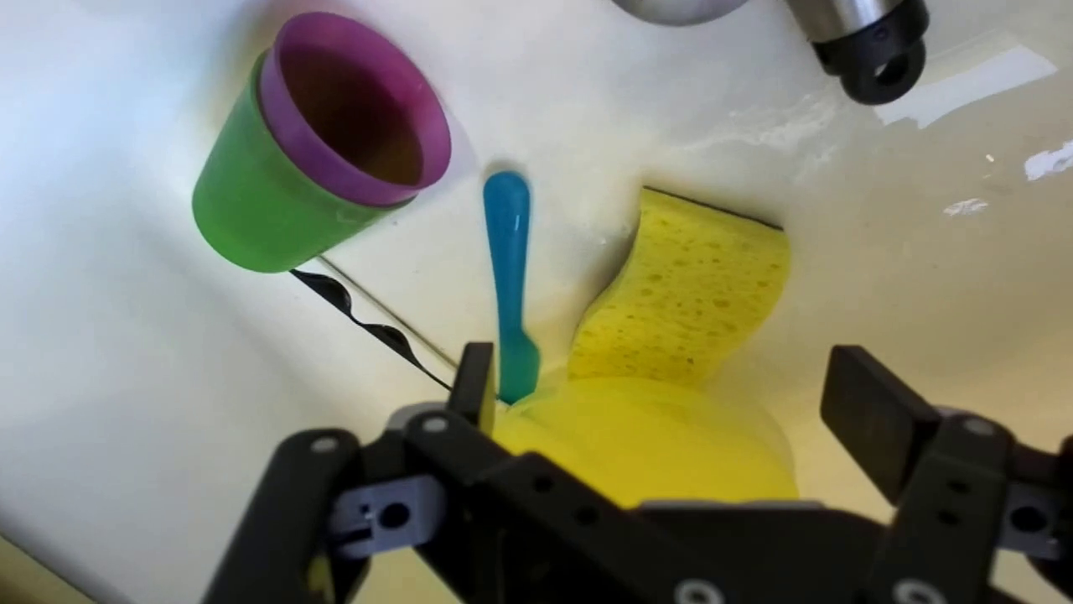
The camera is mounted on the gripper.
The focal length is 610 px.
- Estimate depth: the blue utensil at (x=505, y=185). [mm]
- 286 millimetres
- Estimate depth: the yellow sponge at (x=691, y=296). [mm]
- 285 millimetres
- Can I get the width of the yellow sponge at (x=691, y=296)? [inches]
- 2.7 inches
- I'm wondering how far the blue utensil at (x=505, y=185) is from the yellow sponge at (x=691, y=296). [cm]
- 10.1 centimetres
